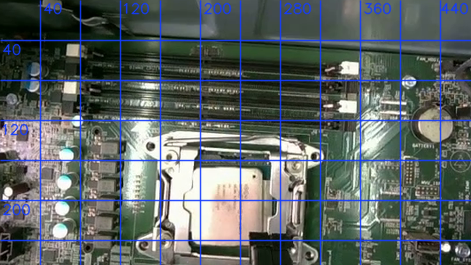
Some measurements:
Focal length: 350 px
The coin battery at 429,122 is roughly 0.024 m across.
